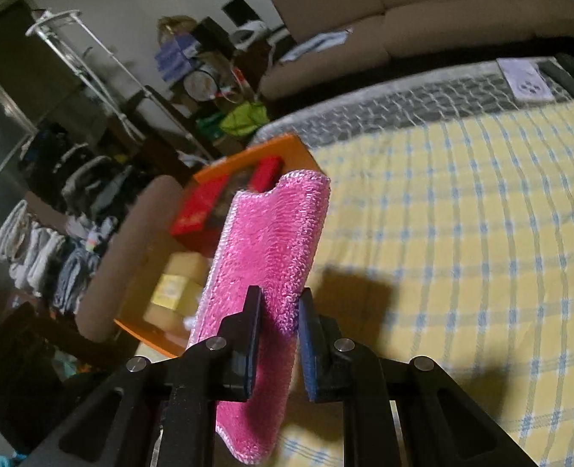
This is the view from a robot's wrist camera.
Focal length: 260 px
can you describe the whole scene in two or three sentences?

it's an indoor room seen at a tilt, with a pale yellow checked cloth covering the table on the right and brown seating behind it. a black two-fingered gripper reaches in from the bottom with something pink and soft between its fingers, and a cardboard box with red and yellowish items sits just behind. the left side is darker and cluttered, with a metal rack and piles of what look like clothes.

Which sits closer to the camera, the pink cloth at <270, 248> or the yellow checked tablecloth at <474, 241>, in this frame?

the pink cloth

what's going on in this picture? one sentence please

a black gripper is holding up a piece of pink fabric over a table with a checked cloth, next to an open cardboard box.

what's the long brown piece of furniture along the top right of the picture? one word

sofa

